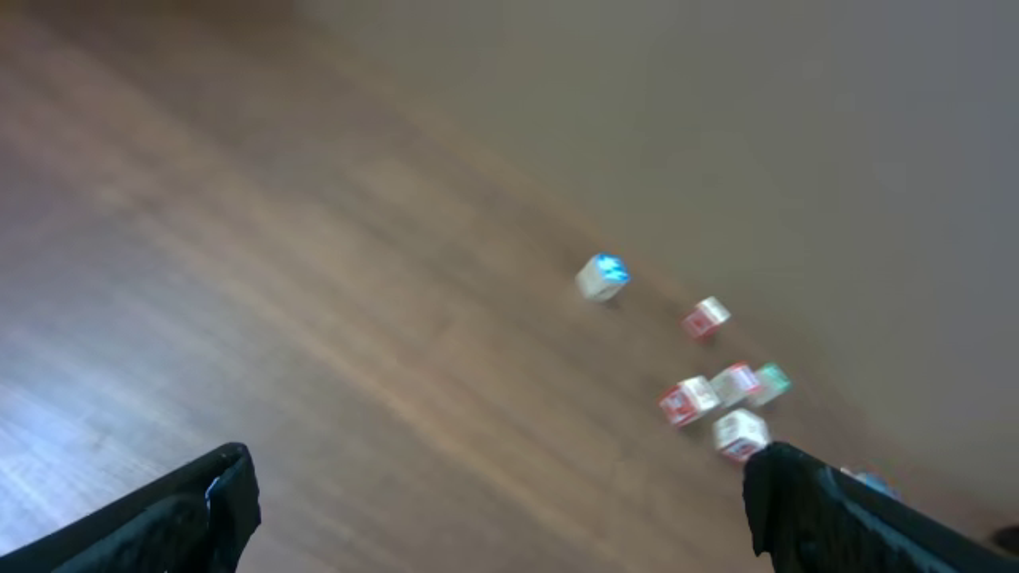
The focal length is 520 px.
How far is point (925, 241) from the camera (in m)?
0.52
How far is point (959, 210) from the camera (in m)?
0.50
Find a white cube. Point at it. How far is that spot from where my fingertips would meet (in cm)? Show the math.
Where the fingertips would meet: at (507, 471), depth ~ 9.5 cm
White cube: at (741, 436), depth ~ 44.4 cm
Forward = object depth - fingertip depth = 44.4 - 9.5 = 34.9 cm
Right of the fingertips ~ 19.8 cm
Down from the fingertips ~ 9.5 cm
Total distance = sqrt(forward**2 + right**2 + down**2) = sqrt(34.9**2 + 19.8**2 + 9.5**2) = 41.2 cm
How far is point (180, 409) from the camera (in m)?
0.26
